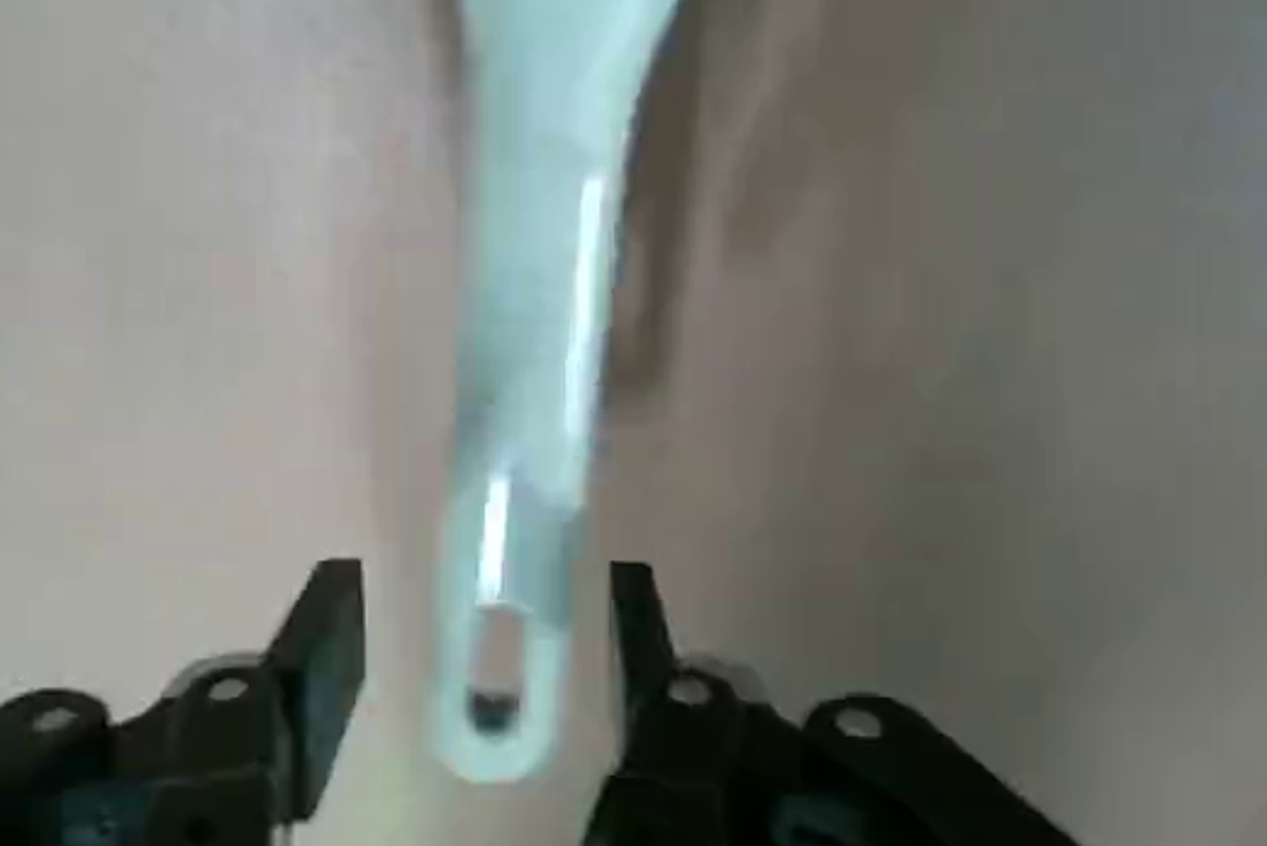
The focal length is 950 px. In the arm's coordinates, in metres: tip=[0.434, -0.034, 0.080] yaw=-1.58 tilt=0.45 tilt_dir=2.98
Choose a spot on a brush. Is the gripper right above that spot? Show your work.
Brush: pixel (573, 71)
Where the gripper would land: (488, 606)
Gap right in the picture ≈ 0.012 m
Gap up in the picture ≈ 0.084 m
Picture right, in the arm's axes = (cos(yaw), sin(yaw)) = (cos(-1.58), sin(-1.58)) = (-0.009, -1.000)
Picture up, in the arm's axes = (-sin(yaw), cos(yaw)) = (1.000, -0.009)
Move = gap right × picture right + gap up × picture up = 0.012 × (-0.009, -1.000) + 0.084 × (1.000, -0.009) = (0.084, -0.013) m
New position = tip + move = (0.434, -0.034) + (0.084, -0.013) = (0.518, -0.047) m
Length of the move = √(0.084² + (-0.013)²) = 0.085 m
Lined up (within 0.02 m)? 0.085 ≥ 0.02, so no
